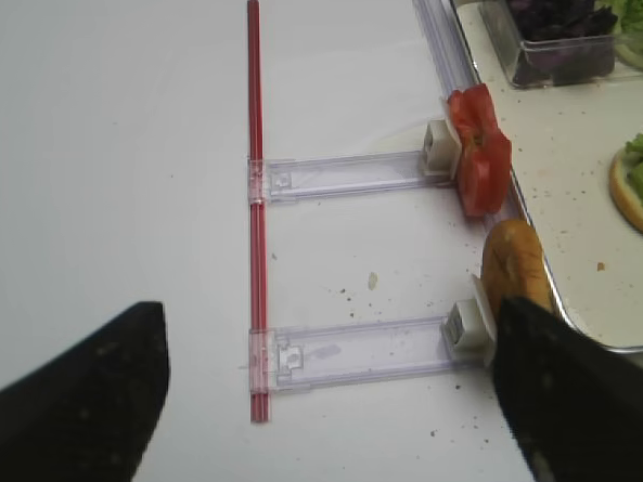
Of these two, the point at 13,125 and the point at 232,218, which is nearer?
the point at 232,218

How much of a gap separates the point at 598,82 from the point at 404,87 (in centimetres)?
14.2

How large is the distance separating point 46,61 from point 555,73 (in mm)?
390

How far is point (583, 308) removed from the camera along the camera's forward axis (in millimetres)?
313

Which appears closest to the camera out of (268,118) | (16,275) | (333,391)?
(333,391)

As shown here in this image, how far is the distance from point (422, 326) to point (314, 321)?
6.3 cm

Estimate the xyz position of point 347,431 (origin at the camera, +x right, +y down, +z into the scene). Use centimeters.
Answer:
(1.4, 10.2, 29.2)

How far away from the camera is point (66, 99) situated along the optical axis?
40.2cm

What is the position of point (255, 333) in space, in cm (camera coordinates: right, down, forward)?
(-3.9, 5.4, 31.4)

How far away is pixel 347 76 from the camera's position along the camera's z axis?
0.407m

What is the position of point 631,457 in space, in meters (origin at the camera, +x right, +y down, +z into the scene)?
(0.041, 0.029, 0.072)

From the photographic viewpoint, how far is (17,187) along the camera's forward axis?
0.367 metres

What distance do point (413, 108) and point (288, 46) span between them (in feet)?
0.379

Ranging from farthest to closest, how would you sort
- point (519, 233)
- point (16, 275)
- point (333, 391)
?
point (16, 275) → point (333, 391) → point (519, 233)

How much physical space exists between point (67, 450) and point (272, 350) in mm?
235

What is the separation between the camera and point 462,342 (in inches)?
11.10

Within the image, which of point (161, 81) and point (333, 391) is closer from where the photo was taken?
point (333, 391)

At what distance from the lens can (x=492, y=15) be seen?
0.406m

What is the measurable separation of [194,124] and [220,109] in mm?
22

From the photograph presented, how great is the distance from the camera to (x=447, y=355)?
0.306 meters

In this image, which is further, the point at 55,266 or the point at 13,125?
the point at 13,125

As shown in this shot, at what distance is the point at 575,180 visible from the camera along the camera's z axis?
13.88 inches

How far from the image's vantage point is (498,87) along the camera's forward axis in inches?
15.48
